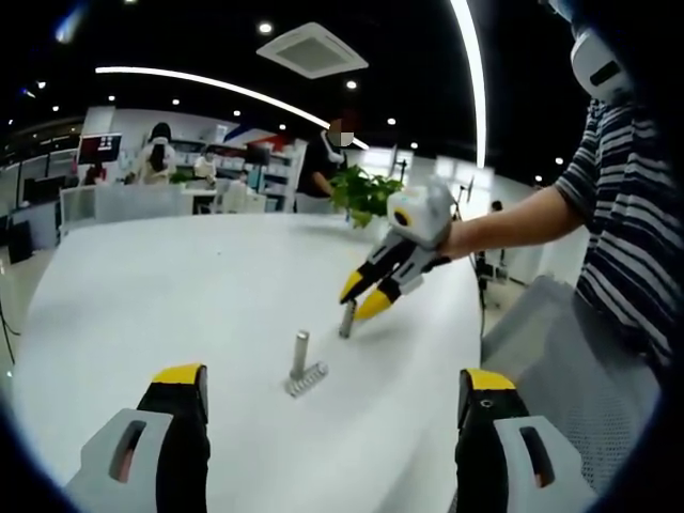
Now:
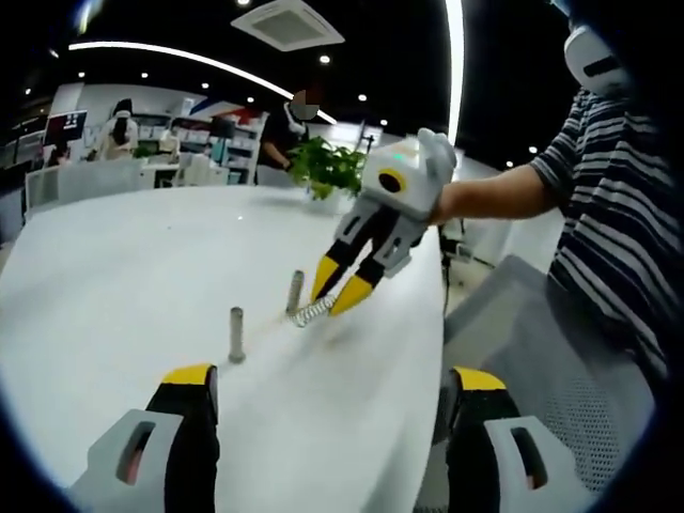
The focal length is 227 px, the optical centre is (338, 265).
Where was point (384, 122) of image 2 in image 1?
[414, 145]
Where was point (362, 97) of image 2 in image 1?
[391, 121]
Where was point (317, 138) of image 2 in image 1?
[355, 166]
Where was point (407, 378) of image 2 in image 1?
[449, 393]
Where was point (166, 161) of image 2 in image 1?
[203, 187]
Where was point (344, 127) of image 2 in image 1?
[377, 152]
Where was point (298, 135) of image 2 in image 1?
[337, 164]
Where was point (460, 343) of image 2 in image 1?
[496, 361]
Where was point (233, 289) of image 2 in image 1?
[288, 313]
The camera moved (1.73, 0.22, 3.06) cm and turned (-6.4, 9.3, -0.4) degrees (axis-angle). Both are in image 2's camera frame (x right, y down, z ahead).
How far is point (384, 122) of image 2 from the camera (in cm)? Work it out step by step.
Match in image 1: (414, 145)
Lens distortion: too large to triangulate
Depth by eye ≈ 429.9 cm
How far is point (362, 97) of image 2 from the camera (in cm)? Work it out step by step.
Match in image 1: (391, 121)
Lens distortion: too large to triangulate
Depth by eye ≈ 365.8 cm
